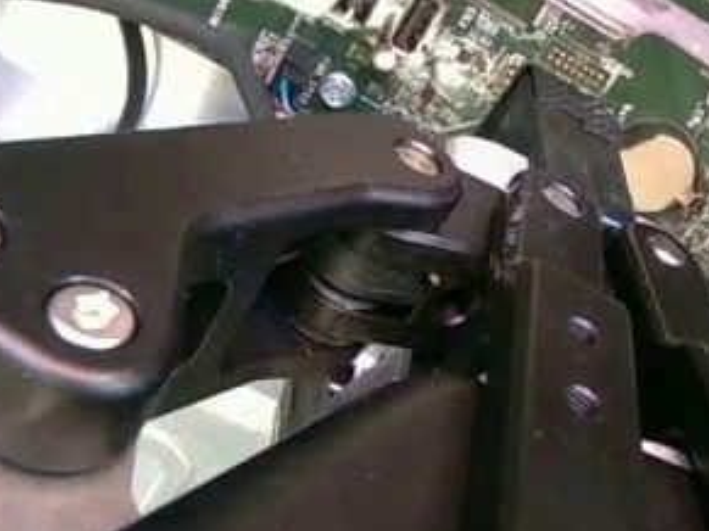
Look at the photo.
**What's the distance to the spot at pixel (62, 45) from the camera position?**
23.8 centimetres

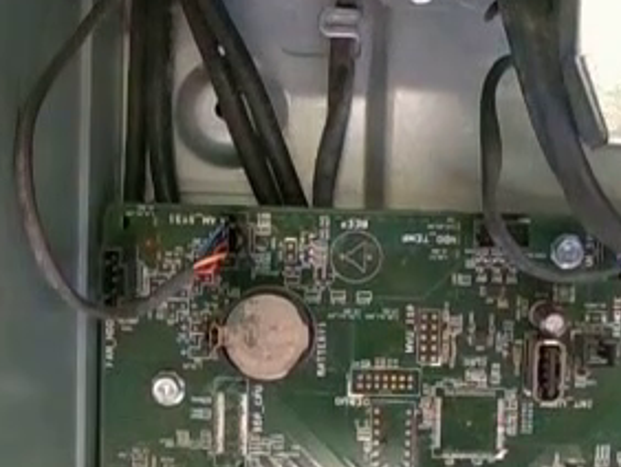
**What's the distance to the spot at pixel (177, 388) from the camera position?**
21.4 centimetres

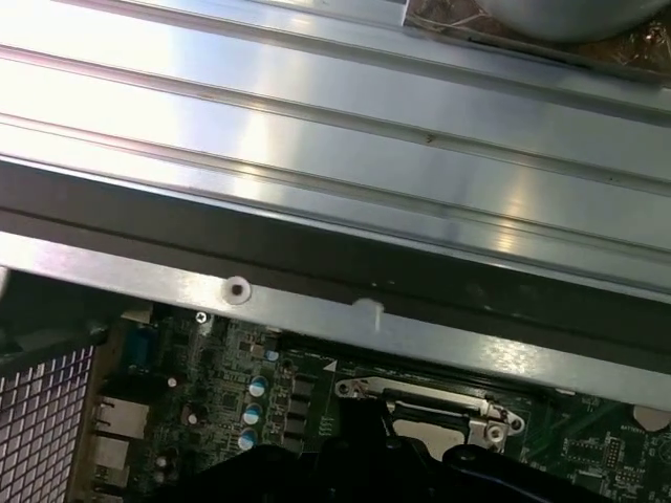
**What's the distance to the spot at pixel (88, 22) from the camera position?**
23.8 centimetres

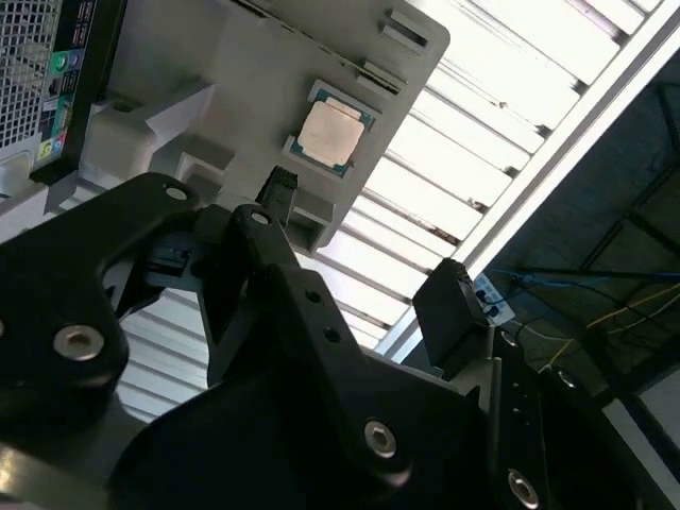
**What's the distance to the spot at pixel (317, 191) from the camera position?**
36.5 centimetres

